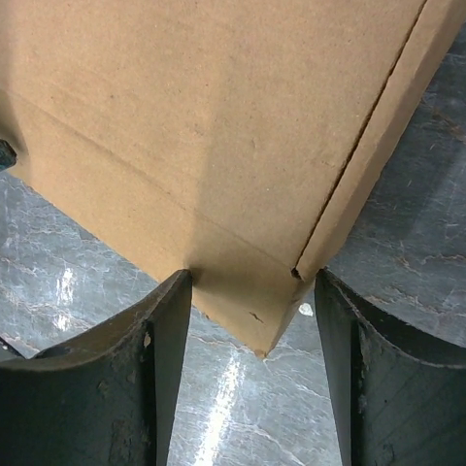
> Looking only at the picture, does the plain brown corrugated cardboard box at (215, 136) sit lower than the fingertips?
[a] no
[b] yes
a
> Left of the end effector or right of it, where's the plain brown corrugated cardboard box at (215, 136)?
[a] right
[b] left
b
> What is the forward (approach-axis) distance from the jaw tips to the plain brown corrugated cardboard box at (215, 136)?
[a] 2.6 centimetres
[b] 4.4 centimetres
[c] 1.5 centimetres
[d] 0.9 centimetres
a
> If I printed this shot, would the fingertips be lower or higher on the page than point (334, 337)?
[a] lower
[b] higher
b
